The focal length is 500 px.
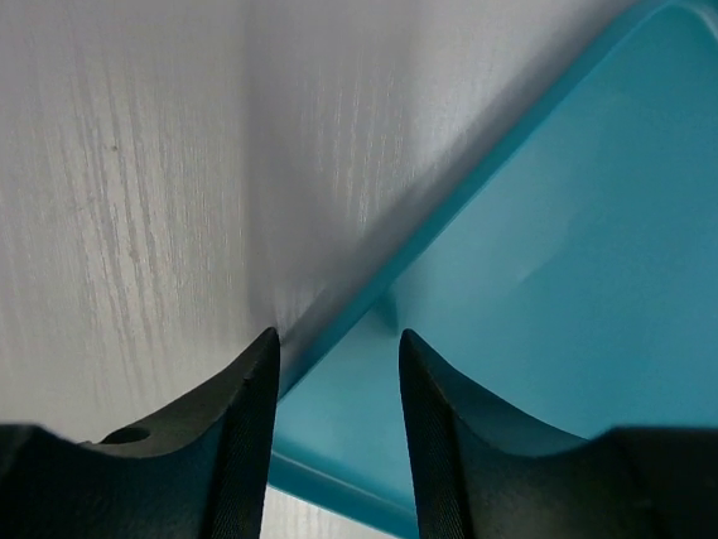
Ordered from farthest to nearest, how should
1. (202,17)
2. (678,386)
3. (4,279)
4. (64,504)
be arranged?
(678,386) → (4,279) → (202,17) → (64,504)

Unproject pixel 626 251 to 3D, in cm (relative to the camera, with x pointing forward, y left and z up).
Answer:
(15.4, -8.3, 0.5)

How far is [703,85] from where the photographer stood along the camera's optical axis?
13.1 cm

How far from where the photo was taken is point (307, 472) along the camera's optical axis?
7.00 inches

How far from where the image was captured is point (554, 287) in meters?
0.156

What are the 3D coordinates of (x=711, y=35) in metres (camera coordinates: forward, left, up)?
(0.126, -0.088, 0.058)

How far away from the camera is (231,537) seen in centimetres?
8.1

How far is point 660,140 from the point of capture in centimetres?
13.7

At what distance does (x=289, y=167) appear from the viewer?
0.126 metres

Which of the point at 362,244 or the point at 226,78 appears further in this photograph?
the point at 362,244

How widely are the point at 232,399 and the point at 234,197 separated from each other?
5.7cm

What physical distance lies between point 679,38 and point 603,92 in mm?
21

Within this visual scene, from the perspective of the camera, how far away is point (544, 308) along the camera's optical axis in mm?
160

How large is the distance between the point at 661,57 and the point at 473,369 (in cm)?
10.4

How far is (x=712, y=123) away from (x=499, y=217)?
6.3 centimetres

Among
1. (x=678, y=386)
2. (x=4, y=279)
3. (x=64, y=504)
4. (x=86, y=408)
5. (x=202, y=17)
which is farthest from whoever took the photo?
(x=678, y=386)

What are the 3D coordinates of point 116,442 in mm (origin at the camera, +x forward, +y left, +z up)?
(69, 35, -25)

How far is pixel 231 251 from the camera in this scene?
134 millimetres

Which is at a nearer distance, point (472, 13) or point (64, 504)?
point (64, 504)

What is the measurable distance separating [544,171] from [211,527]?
117mm

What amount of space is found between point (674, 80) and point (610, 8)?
0.090ft

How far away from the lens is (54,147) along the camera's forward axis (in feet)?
0.375

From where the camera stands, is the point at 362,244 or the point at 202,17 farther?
the point at 362,244
